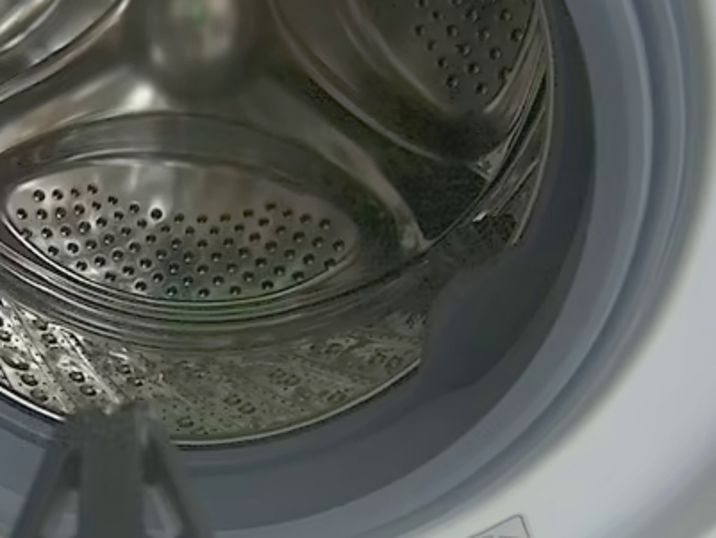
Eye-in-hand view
Operator: Depth to the spot at pixel (493, 535), please. (in centimetres) Digits only.
Robot: 39.9
Operator: Depth to the spot at pixel (588, 260), please. (in centimetres) Digits only.
Robot: 34.3
Operator: Depth to the spot at pixel (607, 127), please. (in centimetres) Digits only.
Robot: 32.3
Operator: Depth to the spot at pixel (379, 519), please. (in centimetres) Digits only.
Robot: 38.6
Operator: Depth to the spot at pixel (25, 308), please. (in centimetres) Digits only.
Robot: 72.3
Operator: Depth to the spot at pixel (18, 208), please. (in centimetres) Digits only.
Robot: 71.7
